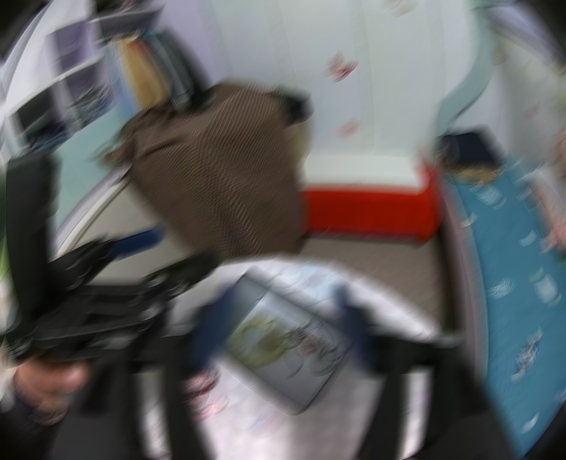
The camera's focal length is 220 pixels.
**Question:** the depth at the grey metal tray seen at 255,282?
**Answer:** 10 inches

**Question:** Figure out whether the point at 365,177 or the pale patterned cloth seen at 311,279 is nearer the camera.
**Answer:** the pale patterned cloth seen at 311,279

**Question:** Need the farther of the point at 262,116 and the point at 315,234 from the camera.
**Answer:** the point at 315,234

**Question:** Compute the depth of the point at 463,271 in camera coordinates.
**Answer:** 22 inches

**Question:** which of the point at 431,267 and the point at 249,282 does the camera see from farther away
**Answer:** the point at 431,267

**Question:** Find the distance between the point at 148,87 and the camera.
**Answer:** 26 inches

